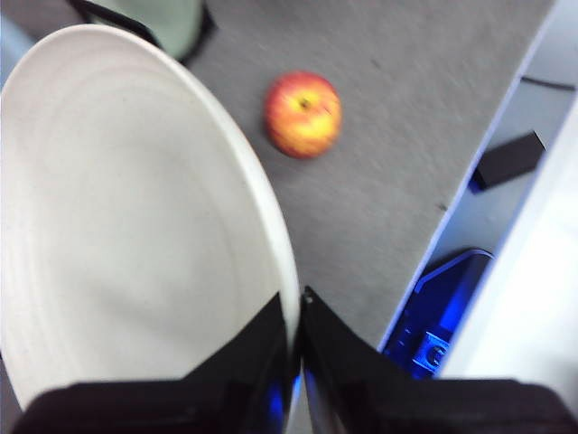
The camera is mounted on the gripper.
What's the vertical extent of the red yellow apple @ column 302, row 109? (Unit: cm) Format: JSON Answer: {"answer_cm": 7.1}
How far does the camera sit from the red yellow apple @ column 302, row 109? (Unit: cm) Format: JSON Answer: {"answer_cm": 34.5}
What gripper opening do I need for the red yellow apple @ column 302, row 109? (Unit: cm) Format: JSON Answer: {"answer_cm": 6.5}
